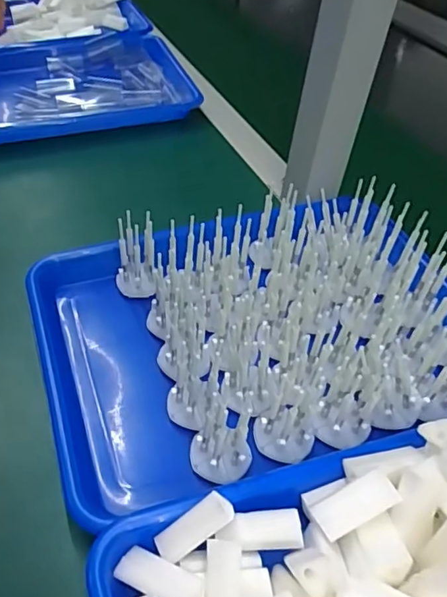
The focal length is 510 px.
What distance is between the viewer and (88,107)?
0.666 meters

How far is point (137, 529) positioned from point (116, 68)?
0.696 meters

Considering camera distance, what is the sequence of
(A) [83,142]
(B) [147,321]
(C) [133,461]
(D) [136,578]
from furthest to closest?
(A) [83,142] → (B) [147,321] → (C) [133,461] → (D) [136,578]

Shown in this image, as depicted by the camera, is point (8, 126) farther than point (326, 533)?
Yes

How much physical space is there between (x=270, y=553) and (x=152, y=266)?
0.780 feet

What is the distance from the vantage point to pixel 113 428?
356 mm

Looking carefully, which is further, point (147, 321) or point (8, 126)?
point (8, 126)

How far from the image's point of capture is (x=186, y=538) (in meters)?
0.273

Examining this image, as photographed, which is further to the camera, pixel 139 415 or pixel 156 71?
pixel 156 71

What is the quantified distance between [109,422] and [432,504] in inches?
8.07

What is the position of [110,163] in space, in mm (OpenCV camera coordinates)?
(-141, -163, 617)

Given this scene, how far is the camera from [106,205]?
1.890 feet

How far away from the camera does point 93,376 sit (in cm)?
38.3

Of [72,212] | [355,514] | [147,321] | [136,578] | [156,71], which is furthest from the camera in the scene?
[156,71]

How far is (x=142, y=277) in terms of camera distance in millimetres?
436

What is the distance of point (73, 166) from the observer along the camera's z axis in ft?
1.950

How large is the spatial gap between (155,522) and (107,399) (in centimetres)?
11.3

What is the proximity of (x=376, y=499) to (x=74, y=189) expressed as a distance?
1.469 ft

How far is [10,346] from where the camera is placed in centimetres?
39.7

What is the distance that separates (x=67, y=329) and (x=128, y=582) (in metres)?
0.210

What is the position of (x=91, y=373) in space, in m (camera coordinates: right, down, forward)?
(-0.104, 0.058, 0.385)

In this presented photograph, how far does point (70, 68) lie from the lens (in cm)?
75.5

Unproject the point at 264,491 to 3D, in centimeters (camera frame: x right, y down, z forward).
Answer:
(2.2, 11.3, 30.2)
